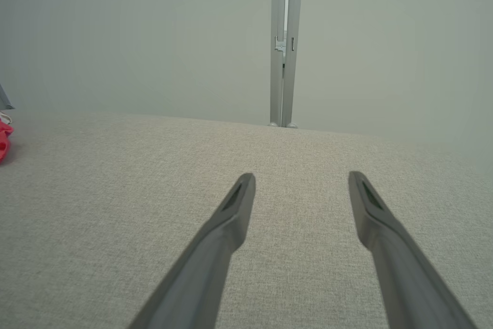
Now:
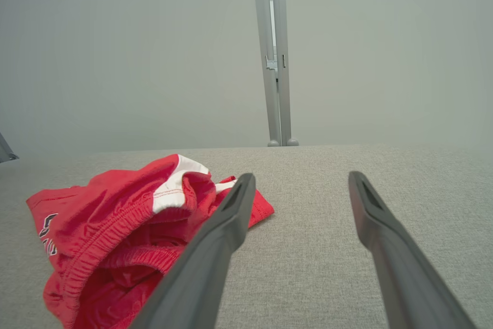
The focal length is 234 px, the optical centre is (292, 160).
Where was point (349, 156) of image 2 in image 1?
[345, 143]
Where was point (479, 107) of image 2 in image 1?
[477, 115]
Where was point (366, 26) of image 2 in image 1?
[379, 19]
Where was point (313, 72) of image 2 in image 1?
[320, 59]
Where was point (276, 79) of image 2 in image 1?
[283, 64]
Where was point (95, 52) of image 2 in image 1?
[104, 11]
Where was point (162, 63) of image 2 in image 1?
[171, 31]
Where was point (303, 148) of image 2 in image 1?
[301, 131]
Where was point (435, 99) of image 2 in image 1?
[436, 101]
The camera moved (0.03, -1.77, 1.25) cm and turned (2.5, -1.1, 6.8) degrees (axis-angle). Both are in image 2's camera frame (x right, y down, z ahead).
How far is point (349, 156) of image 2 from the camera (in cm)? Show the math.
In image 1: (345, 143)
Lens distortion: small
With the camera's turn undone = (345, 143) rotated by (-2.5, 1.1, -6.8) degrees = (348, 147)
Shift in y = 147 - 156 = -9 px, too small to triangulate
Depth by eye: about 41.6 cm
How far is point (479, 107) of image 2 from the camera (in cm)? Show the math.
In image 1: (477, 115)
Lens distortion: small
With the camera's turn undone = (477, 115) rotated by (-2.5, 1.1, -6.8) degrees = (476, 103)
Shift in y = 103 - 107 = -4 px, too small to triangulate
Depth by eye: about 74.0 cm
